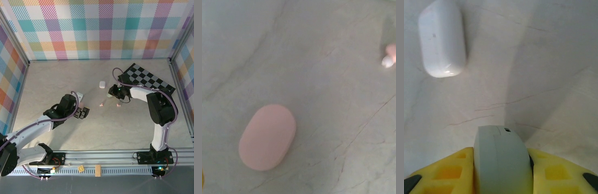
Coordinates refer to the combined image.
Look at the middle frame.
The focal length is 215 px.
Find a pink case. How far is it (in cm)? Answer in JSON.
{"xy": [267, 136], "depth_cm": 18.5}
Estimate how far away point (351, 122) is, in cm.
21.3
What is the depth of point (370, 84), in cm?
22.6
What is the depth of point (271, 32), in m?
0.25
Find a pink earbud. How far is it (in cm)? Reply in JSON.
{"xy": [391, 54], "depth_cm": 22.5}
